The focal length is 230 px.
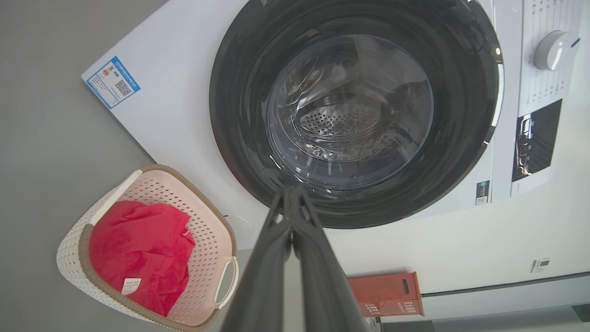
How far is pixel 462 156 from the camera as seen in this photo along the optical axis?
1.248 ft

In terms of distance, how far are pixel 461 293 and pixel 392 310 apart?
20.13 inches

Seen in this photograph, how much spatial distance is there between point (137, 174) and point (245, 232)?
35.2 cm

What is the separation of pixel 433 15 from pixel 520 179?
397 millimetres

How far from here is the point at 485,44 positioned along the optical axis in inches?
11.17

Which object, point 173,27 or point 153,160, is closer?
point 173,27

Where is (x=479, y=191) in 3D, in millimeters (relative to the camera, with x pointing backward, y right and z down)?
(-460, 394, 68)

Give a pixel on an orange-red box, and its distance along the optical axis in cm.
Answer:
(387, 294), 128.4 cm

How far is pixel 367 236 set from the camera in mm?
1218

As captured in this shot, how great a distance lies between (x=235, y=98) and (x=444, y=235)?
1.242 metres

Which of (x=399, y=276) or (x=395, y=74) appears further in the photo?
(x=399, y=276)

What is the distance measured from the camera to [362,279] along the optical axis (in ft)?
4.594

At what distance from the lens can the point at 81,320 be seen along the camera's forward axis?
1.104 ft

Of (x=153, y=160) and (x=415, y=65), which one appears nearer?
(x=415, y=65)

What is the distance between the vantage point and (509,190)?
17.83 inches

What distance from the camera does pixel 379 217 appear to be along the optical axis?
47.8cm

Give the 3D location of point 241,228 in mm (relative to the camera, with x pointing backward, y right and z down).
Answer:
(-633, -145, 197)

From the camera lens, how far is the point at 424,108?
0.372m
